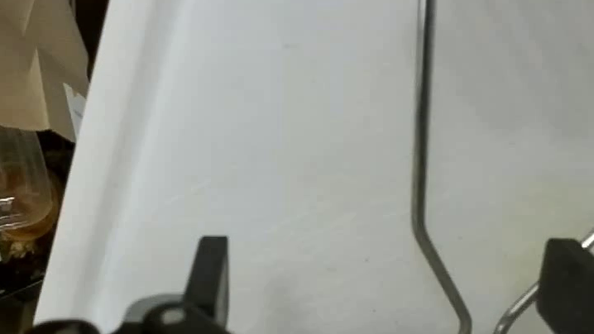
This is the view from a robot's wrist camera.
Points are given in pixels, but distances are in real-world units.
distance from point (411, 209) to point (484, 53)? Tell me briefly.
Roughly 0.056 meters.

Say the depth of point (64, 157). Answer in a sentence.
Point (64, 157) sits about 0.483 meters away.

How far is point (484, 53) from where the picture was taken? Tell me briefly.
0.194 meters.

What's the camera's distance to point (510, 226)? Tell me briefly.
Maybe 0.216 meters.

